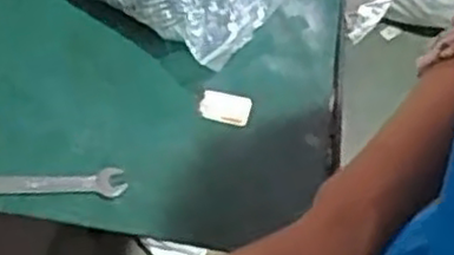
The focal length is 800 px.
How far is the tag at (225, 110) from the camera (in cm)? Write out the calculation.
Edge pixels: (199, 102), (250, 113)
True size ~ 4.5 cm
Size in pixels = sqrt((250 - 199)**2 + (113 - 102)**2) = 52 px
Distance from the camera = focal length * true size / size in pixels = 800 * 4.5 / 52 = 69.2 cm
